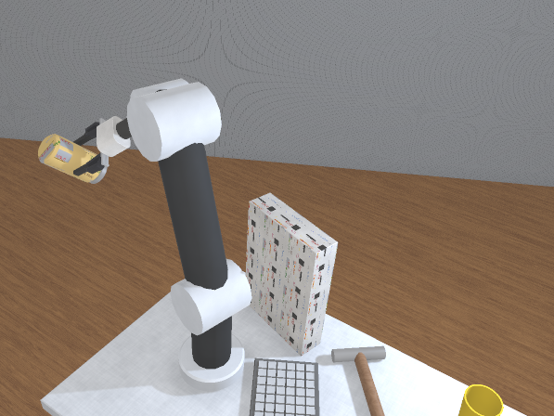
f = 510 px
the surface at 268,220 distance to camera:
995mm.
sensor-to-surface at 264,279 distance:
1086mm.
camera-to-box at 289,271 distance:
1000mm.
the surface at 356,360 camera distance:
1051mm.
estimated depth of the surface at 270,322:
1129mm.
